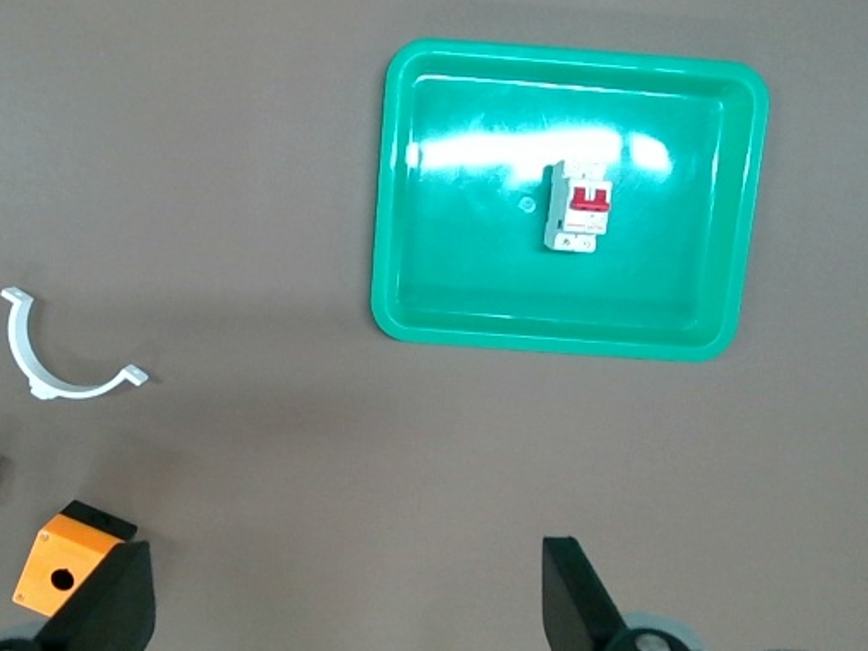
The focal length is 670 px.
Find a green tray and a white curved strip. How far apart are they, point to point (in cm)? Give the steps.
Green tray: pixel (480, 117), depth ≈ 59.8 cm
White curved strip: pixel (47, 384), depth ≈ 62.1 cm
Difference in the image plane ≈ 47.2 cm
Depth difference = 62.1 − 59.8 = 2.3 cm
Straight-line distance = √(difference in the image plane² + depth difference²) = √(47.2² + 2.3²) = 47.3 cm
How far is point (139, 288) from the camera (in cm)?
62.5
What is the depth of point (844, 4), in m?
0.58
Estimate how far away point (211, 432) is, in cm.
64.4
